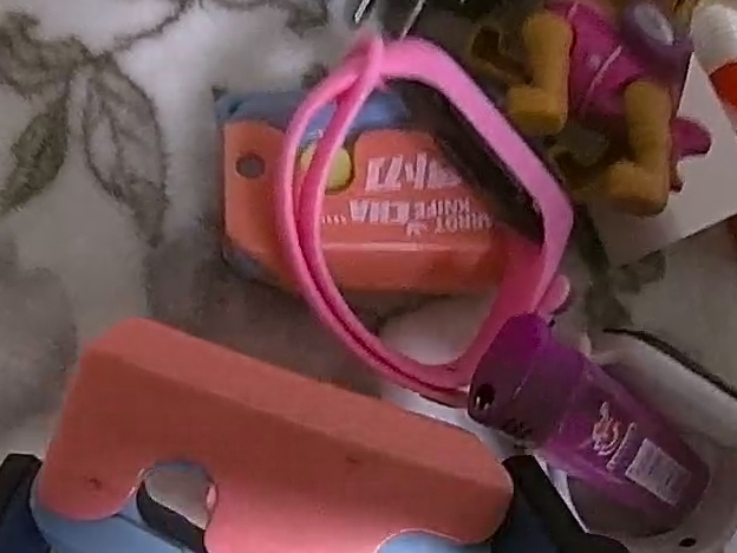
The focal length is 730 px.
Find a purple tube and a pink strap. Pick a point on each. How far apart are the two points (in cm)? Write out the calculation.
Purple tube: pixel (632, 470), depth ~ 12.7 cm
Pink strap: pixel (534, 290), depth ~ 12.4 cm
Difference across the image ~ 4.4 cm
Depth difference = 12.7 - 12.4 = 0.3 cm
Distance = sqrt(difference across the image**2 + depth difference**2) = sqrt(4.4**2 + 0.3**2) = 4.4 cm
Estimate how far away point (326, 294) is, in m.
0.12
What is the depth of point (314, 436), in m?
0.10
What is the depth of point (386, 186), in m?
0.14
